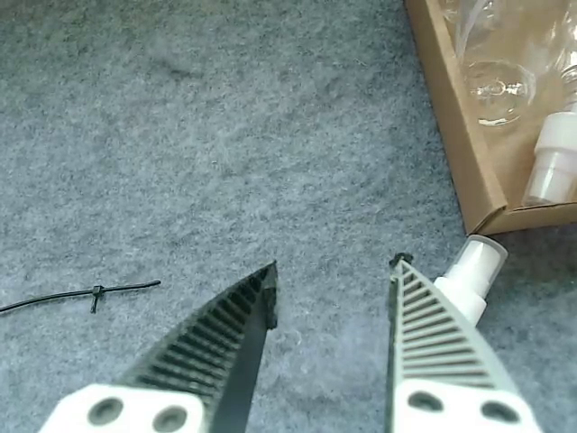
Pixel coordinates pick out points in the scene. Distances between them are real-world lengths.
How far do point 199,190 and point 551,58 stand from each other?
0.636ft

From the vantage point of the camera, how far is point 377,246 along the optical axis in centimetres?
19.6

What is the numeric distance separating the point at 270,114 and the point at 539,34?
14.6 centimetres

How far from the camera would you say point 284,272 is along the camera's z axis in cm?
20.0

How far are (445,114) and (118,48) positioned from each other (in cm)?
20.3

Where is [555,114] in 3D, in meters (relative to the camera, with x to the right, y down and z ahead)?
(0.116, -0.044, 0.177)

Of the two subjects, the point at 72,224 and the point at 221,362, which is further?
the point at 72,224

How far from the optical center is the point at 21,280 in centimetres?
22.5

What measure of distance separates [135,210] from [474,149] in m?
0.17

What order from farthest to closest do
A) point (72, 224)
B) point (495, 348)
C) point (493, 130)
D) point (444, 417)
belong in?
1. point (72, 224)
2. point (493, 130)
3. point (495, 348)
4. point (444, 417)

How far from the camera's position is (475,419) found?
7.0 cm

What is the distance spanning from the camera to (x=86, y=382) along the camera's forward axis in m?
0.20

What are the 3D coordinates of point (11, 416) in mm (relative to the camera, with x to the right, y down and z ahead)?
(-140, 101, 203)

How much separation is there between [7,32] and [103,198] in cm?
15.9

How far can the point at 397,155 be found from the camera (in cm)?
20.7

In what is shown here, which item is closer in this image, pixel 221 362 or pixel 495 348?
pixel 221 362

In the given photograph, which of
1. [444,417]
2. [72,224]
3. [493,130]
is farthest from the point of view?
[72,224]

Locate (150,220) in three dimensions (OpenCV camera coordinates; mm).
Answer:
(-75, 2, 221)

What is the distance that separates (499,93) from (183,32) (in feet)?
0.61

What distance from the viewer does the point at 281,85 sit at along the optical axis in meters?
0.23

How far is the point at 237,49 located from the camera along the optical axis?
0.798 feet

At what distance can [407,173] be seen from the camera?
203 mm

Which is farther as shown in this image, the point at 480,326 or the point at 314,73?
the point at 314,73
